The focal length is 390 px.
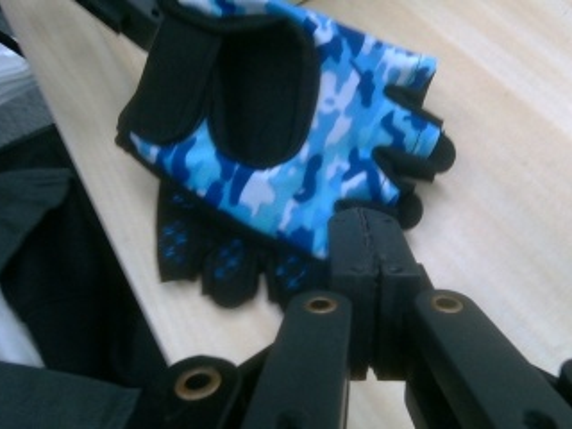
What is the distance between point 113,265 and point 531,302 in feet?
0.86

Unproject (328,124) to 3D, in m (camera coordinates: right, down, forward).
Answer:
(0.015, -0.033, 0.140)

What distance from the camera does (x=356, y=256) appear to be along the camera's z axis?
0.277 feet

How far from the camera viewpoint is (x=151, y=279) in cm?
16.4

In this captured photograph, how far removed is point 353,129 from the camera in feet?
0.46

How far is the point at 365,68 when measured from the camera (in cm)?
14.2

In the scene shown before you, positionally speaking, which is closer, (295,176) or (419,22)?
(295,176)

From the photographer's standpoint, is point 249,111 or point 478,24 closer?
point 249,111

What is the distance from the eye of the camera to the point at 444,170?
147mm

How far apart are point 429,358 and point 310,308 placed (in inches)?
0.87

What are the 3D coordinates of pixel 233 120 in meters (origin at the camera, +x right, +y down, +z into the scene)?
(-0.019, -0.034, 0.142)

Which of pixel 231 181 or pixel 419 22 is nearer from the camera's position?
pixel 231 181

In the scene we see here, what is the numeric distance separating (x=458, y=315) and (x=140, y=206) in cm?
15.0

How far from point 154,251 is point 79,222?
165 millimetres

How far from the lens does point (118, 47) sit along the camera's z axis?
8.96 inches

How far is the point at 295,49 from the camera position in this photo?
0.444ft

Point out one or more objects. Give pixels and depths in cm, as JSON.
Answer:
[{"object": "top glove", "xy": [302, 142], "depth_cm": 13.9}]

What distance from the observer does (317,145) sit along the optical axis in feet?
0.46
